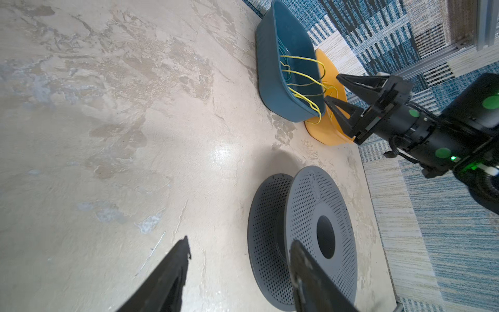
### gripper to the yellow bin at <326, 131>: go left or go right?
right

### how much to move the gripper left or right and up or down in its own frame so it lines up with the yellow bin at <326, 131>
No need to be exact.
right 0.21 m and down 0.06 m

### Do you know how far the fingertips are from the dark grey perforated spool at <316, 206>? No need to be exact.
0.20 m

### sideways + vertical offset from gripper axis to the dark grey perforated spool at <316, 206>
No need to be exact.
right 0.12 m and down 0.10 m

